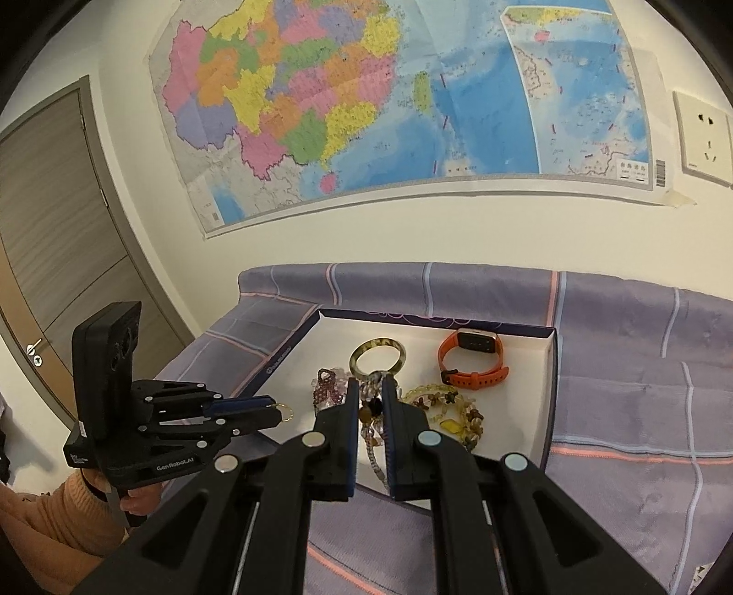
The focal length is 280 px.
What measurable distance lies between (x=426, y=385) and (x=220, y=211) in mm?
600

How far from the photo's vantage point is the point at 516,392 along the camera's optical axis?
22.4 cm

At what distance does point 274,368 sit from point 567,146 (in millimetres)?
413

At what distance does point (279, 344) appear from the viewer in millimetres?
395

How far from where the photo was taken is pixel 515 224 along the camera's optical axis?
274 mm

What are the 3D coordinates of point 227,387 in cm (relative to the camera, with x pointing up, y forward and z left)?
(-9.8, 34.7, 19.5)

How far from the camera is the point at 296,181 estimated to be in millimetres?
398

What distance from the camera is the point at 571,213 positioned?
0.227 meters

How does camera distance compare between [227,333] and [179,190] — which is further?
[179,190]

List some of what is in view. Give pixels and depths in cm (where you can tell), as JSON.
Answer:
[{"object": "small yellow ring", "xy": [287, 412]}, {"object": "beaded necklace", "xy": [372, 419]}, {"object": "white tray", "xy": [548, 412], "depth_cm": 18.2}]

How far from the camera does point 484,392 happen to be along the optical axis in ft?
0.775

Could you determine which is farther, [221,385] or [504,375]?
[221,385]

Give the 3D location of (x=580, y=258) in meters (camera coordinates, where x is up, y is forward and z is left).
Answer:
(0.067, 0.248, -0.241)

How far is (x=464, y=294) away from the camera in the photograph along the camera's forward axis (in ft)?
1.118

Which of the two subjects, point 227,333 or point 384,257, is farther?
point 227,333

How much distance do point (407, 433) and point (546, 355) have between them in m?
0.229

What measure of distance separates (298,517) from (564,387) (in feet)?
0.822

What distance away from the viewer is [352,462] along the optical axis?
0.071m
